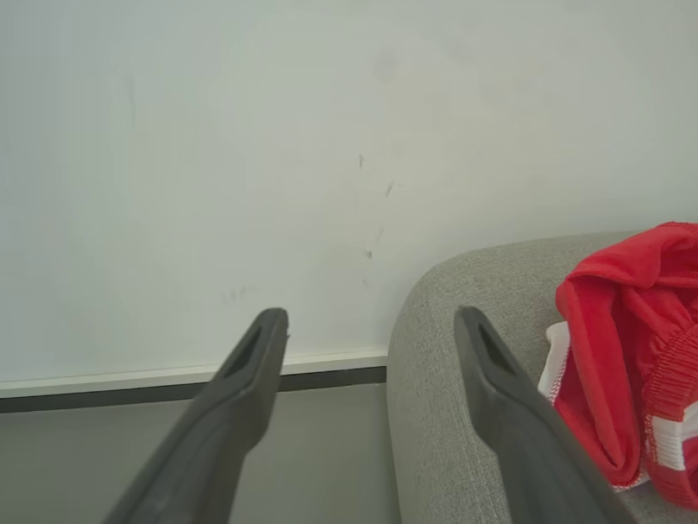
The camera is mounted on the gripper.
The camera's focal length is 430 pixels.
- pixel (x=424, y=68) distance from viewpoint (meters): 0.440
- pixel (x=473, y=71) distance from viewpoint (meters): 0.439
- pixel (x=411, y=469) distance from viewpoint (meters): 0.306
